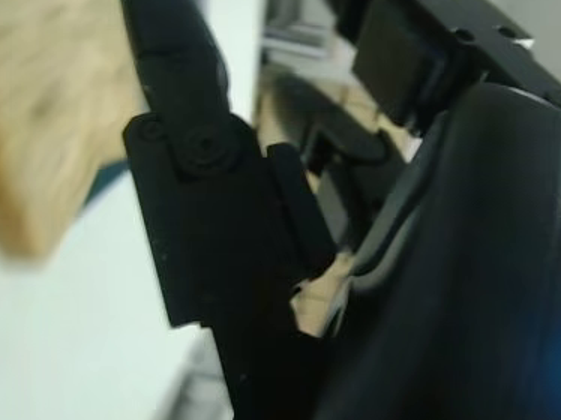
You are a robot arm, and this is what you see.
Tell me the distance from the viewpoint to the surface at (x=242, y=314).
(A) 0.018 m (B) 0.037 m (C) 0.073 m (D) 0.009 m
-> (C) 0.073 m
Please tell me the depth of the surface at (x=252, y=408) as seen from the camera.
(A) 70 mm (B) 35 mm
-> (A) 70 mm
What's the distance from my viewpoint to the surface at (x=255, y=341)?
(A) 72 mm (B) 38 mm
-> (A) 72 mm
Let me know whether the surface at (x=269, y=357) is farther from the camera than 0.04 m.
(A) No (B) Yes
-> (B) Yes
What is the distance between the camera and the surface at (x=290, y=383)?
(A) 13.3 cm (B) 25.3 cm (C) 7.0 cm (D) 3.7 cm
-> (C) 7.0 cm
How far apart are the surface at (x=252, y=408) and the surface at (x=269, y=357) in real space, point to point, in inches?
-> 0.3 in
